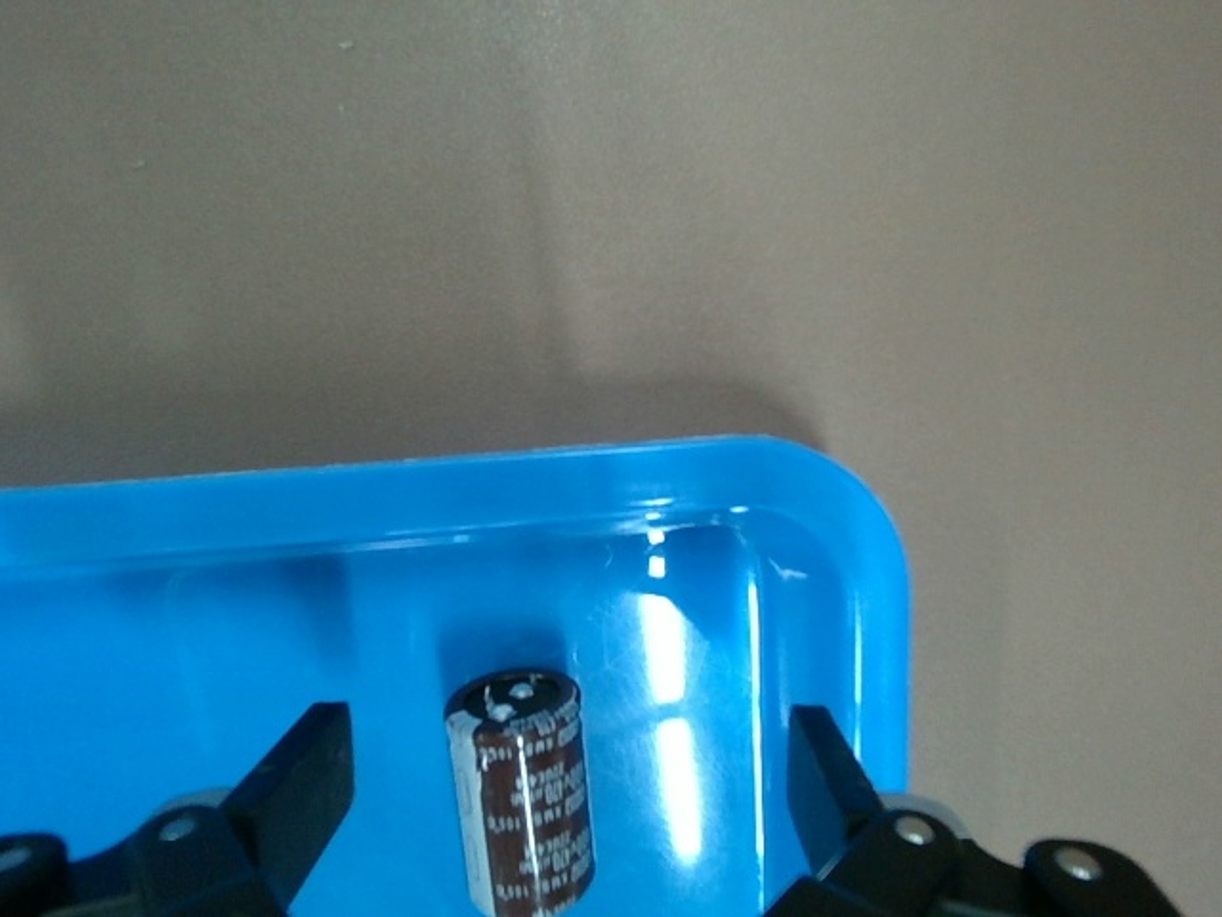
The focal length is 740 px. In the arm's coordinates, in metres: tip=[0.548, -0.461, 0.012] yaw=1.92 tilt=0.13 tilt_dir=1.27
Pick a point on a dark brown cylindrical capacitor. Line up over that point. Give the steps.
Dark brown cylindrical capacitor: pixel (520, 801)
Going straight down, the gripper lands at: (570, 746)
Offset right in the image ≈ -0.011 m
Offset up in the image ≈ -0.004 m
Image right, in the arm's axes = (cos(yaw), sin(yaw)) = (cos(1.92), sin(1.92)) = (-0.342, 0.940)
Image up, in the arm's axes = (-sin(yaw), cos(yaw)) = (-0.940, -0.342)
Move = offset right * image right + offset up * image up = -0.011 * (-0.342, 0.940) + (-0.004) * (-0.940, -0.342) = (0.008, -0.009) m
Target = tip + move = (0.548, -0.461) + (0.008, -0.009) = (0.556, -0.470) m
Length of the move = sqrt(0.008^2 + (-0.009)^2) = 0.012 m
Lined up before moving (within 0.02 m)? 0.012 < 0.02, so yes
